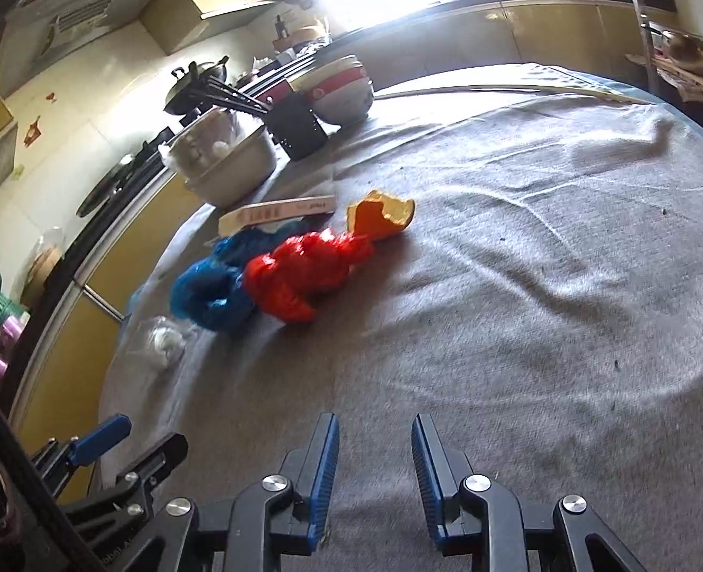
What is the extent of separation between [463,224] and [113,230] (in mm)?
695

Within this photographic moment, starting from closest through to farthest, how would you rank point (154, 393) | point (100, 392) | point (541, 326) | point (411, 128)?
point (541, 326)
point (154, 393)
point (411, 128)
point (100, 392)

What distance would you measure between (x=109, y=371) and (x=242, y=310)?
337 millimetres

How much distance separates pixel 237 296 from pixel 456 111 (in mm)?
350

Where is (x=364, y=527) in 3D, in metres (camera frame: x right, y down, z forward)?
(0.005, 0.106, 0.116)

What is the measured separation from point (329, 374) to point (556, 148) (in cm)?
26.6

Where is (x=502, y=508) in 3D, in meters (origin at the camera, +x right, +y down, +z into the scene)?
(0.033, 0.048, 0.054)

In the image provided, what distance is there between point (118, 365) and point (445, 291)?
447 millimetres

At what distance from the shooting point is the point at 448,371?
0.15 metres

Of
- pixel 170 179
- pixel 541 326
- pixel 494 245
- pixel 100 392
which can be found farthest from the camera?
pixel 170 179

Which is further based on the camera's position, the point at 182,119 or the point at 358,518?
the point at 182,119

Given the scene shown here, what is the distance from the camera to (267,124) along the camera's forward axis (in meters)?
0.48

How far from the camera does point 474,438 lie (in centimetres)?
12.2

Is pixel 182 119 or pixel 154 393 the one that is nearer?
pixel 154 393

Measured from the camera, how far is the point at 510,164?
0.788 feet

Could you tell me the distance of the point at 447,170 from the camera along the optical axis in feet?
0.90

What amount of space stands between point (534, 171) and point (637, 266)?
0.398ft

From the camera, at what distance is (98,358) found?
0.50m

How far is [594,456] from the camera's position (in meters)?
0.09

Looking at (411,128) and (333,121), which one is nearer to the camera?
(411,128)

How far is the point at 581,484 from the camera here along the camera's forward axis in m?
0.09

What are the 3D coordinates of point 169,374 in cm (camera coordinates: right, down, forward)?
(-18.5, 8.1, 28.2)

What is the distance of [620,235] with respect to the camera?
147 millimetres
